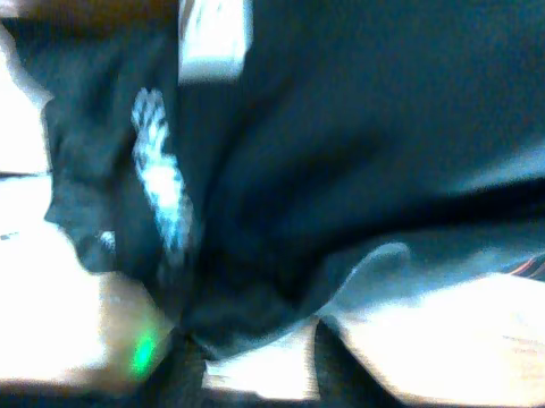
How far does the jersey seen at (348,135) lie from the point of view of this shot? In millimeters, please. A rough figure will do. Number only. 143
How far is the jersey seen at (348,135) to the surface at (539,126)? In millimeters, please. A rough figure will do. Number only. 75
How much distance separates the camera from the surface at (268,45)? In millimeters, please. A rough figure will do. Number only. 122
